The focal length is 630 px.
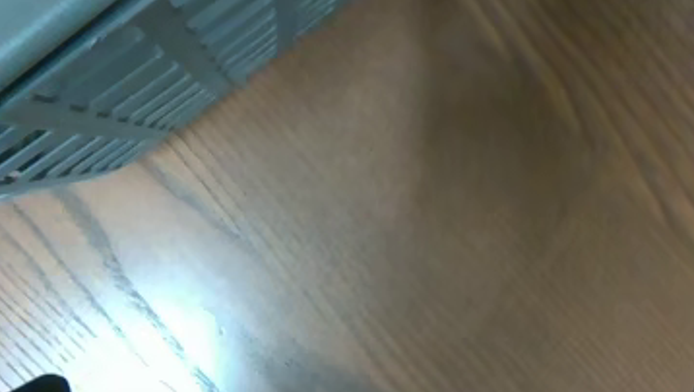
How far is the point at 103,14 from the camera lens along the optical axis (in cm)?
9.0

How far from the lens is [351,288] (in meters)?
0.364

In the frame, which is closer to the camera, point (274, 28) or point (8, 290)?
point (274, 28)

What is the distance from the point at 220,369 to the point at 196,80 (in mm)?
185

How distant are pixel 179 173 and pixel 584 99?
0.790 ft

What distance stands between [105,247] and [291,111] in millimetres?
129

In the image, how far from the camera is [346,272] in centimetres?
36.4

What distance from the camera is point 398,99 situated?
1.199 ft

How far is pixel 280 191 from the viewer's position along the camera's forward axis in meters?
0.363

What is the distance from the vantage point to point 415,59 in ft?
1.202

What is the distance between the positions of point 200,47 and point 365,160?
17.6 cm

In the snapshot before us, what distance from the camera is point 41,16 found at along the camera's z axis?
0.266 feet

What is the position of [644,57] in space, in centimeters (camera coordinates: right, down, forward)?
(18.0, -8.4, 37.1)

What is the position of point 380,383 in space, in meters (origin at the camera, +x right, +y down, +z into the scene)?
(0.020, 0.108, 0.364)

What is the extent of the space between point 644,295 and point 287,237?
0.706 ft

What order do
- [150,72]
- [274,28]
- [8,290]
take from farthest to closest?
1. [8,290]
2. [274,28]
3. [150,72]

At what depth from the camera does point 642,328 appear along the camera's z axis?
1.212 feet

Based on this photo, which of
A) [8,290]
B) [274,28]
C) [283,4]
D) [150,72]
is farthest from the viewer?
[8,290]

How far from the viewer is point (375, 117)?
36.5cm

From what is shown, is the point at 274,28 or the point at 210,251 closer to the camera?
the point at 274,28

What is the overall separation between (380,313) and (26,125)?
24.6 centimetres

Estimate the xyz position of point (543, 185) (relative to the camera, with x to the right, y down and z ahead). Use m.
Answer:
(0.117, -0.006, 0.368)
